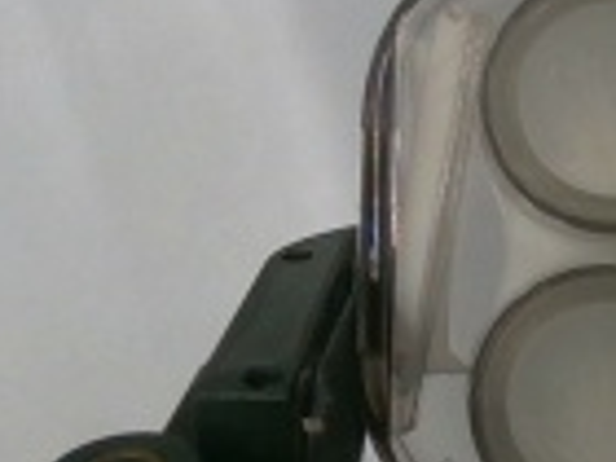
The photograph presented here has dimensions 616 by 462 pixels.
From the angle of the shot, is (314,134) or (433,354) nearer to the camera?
(433,354)

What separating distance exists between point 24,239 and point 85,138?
30 mm

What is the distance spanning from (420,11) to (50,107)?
19.2 cm

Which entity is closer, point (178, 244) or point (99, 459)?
point (99, 459)

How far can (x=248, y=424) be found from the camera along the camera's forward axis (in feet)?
0.23

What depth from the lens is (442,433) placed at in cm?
7.8

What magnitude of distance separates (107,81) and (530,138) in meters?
0.20

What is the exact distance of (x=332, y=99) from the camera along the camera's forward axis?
24.9 centimetres

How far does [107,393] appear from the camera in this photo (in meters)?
0.24

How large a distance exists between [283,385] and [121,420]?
0.18 metres

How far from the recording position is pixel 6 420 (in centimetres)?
24.8

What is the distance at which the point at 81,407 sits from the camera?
246mm

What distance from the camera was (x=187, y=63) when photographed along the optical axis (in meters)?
0.26

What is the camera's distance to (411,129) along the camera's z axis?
0.08 m

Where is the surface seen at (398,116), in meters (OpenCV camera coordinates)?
(0.008, -0.010, 0.082)

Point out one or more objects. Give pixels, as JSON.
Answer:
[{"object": "clear oval case", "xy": [569, 270]}]

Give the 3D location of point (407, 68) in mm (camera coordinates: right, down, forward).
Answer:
(9, -14, 82)
